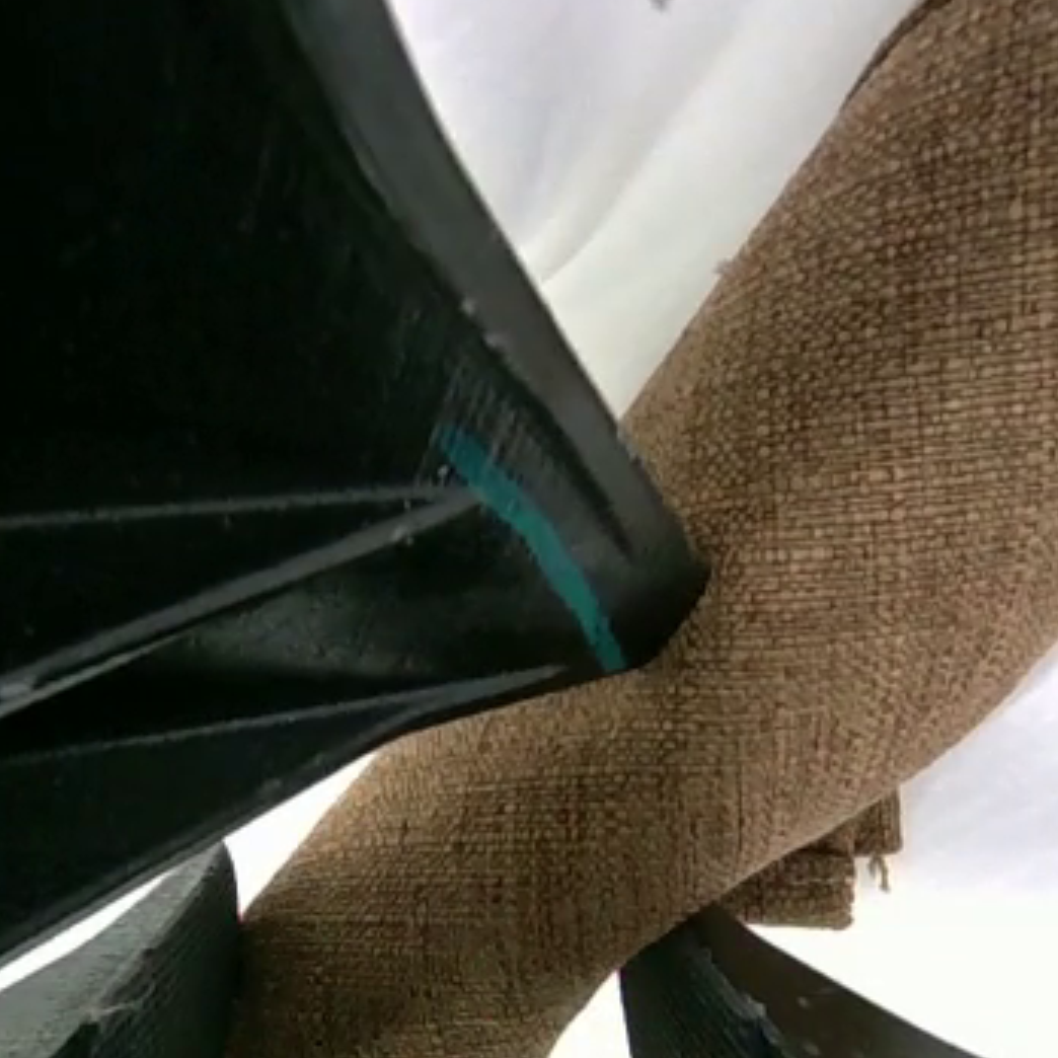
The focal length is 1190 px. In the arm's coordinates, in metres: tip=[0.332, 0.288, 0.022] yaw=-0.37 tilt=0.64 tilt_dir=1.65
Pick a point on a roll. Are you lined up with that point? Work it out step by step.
Roll: at (688, 709)
Going straight down, the gripper lands at: (422, 849)
Gap right in the image ≈ 0.034 m
Gap up in the image ≈ 0.030 m
Image right, in the arm's axes = (cos(yaw), sin(yaw)) = (cos(-0.37), sin(-0.37)) = (0.932, -0.362)
Image up, in the arm's axes = (-sin(yaw), cos(yaw)) = (0.362, 0.932)
Move = gap right * image right + gap up * image up = 0.034 * (0.932, -0.362) + 0.030 * (0.362, 0.932) = (0.043, 0.016) m
Goal = tip + move = (0.332, 0.288) + (0.043, 0.016) = (0.375, 0.304) m
Distance to move = sqrt(0.043^2 + 0.016^2) = 0.046 m
Lined up (within 0.02 m)? 0.046 >= 0.02, so no
